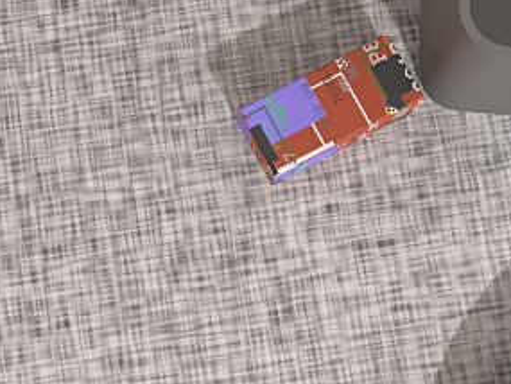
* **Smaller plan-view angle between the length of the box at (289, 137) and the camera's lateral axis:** 28 degrees
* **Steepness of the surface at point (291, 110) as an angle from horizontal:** 0 degrees
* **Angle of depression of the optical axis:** 79 degrees
